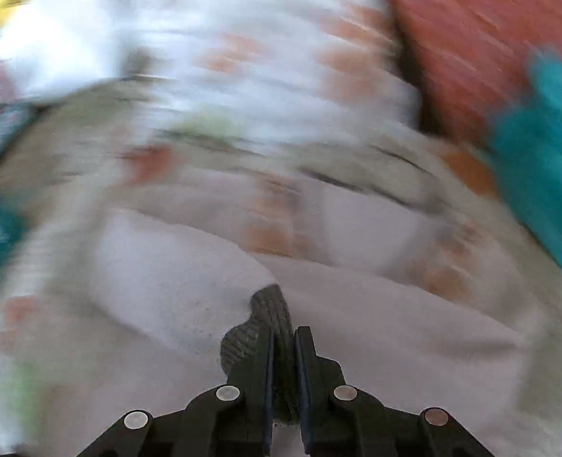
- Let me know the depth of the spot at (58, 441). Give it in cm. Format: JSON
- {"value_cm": 17.7}
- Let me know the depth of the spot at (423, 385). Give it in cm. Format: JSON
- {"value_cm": 19.5}
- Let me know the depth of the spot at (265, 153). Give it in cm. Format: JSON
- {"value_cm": 38.5}
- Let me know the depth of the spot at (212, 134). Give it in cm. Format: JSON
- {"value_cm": 41.2}
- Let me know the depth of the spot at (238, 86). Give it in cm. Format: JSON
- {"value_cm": 35.8}
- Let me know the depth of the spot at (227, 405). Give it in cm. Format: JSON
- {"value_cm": 6.7}
